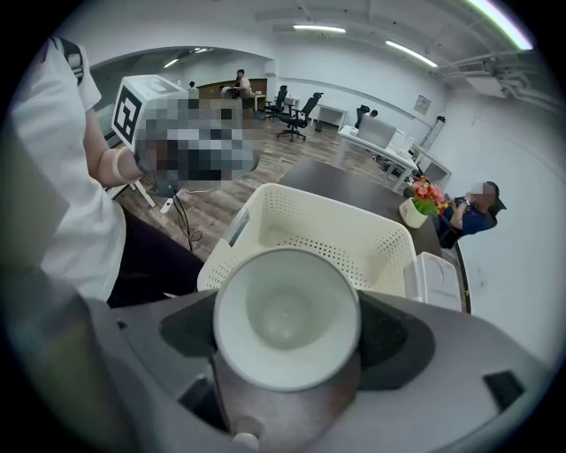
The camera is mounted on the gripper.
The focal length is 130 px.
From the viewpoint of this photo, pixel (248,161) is 14.1 centimetres away.
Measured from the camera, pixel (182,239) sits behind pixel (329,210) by 81.0 centimetres.
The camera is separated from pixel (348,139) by 113.4 centimetres.
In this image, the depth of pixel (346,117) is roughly 361.4 centimetres.
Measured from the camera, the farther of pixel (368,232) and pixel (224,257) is pixel (368,232).
